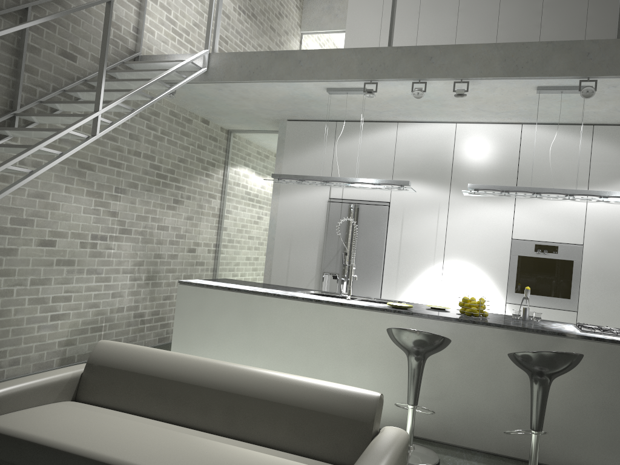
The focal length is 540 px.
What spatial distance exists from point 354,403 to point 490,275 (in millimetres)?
3657

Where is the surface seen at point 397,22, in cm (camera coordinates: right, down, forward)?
(140, -337, 861)

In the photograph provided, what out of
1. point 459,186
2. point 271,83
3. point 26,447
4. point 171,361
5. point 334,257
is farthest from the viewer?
point 334,257

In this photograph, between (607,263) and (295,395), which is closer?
(295,395)

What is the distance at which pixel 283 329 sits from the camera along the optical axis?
4649 millimetres

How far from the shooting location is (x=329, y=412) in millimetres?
2712

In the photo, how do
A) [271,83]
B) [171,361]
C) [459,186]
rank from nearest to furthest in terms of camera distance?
1. [171,361]
2. [271,83]
3. [459,186]

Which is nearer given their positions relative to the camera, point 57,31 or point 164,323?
point 57,31

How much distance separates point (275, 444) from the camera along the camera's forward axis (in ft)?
8.99

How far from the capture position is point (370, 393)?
2.74 metres

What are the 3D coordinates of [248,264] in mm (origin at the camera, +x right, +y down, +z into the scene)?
(-872, 460, 7620)

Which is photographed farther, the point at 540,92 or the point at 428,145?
the point at 428,145

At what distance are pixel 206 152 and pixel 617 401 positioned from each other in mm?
5554

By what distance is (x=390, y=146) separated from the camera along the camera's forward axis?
6.36m

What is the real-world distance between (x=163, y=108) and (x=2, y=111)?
2194mm

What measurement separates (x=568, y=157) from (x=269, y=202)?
382 centimetres

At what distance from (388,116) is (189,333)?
3.28 metres

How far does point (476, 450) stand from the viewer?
4084 millimetres

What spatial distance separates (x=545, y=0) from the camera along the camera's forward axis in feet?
25.8

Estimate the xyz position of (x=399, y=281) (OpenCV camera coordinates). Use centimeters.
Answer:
(104, 57, 623)

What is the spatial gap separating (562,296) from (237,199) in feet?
14.5

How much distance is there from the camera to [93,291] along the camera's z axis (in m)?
5.55

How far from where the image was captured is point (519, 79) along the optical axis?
453cm
